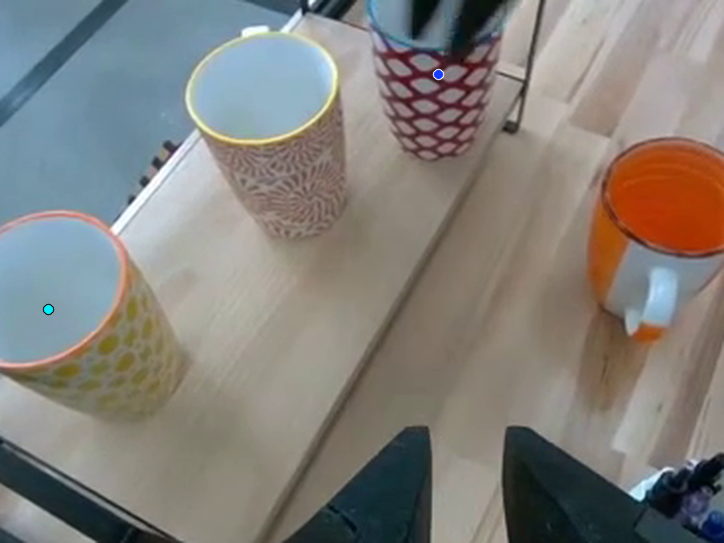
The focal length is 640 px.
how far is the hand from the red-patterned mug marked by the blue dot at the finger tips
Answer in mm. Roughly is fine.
From the fingertips, the distance to the red-patterned mug marked by the blue dot comes to 319mm.
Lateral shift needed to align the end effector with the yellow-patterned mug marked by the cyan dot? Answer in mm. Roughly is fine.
The arm's lateral step to align the jaws with the yellow-patterned mug marked by the cyan dot is 197mm to the left.
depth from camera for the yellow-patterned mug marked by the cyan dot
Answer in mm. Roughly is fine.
Along the camera's viewing axis, the yellow-patterned mug marked by the cyan dot is 320mm out.
